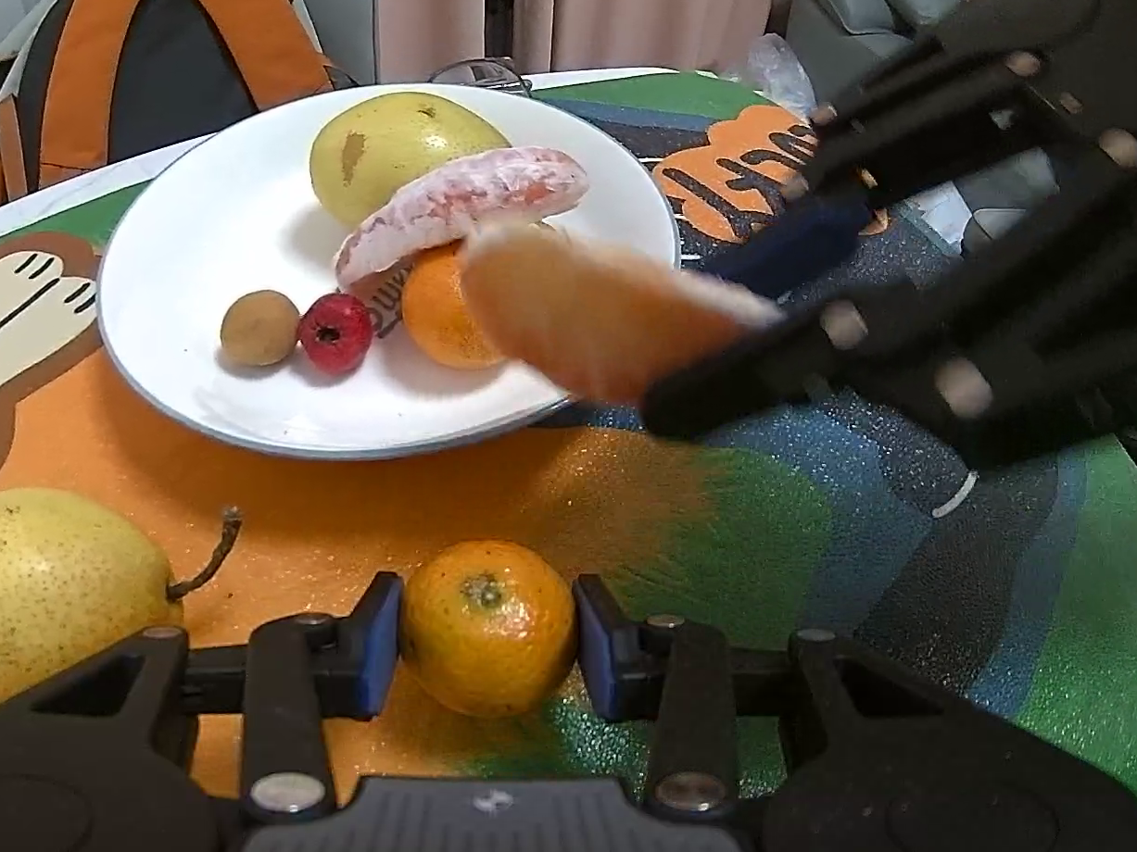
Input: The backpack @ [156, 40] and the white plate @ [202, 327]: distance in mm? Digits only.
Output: 430
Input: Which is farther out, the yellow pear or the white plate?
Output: white plate
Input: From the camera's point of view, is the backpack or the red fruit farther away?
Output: backpack
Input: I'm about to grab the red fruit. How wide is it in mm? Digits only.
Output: 26
